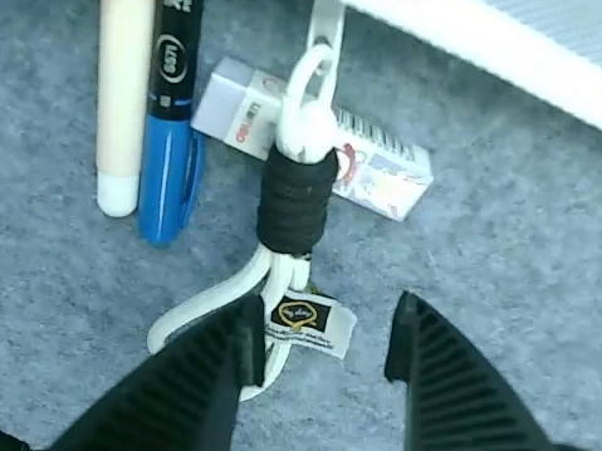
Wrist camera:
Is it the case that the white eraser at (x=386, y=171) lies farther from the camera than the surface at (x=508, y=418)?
yes
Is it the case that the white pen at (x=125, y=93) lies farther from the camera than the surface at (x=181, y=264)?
no
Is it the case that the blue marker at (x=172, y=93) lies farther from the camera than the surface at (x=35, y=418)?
no
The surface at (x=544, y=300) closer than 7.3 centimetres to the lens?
no
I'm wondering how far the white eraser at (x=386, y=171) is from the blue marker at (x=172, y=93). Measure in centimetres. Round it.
About 6 centimetres.
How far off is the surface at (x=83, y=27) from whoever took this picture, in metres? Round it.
About 0.14 metres.
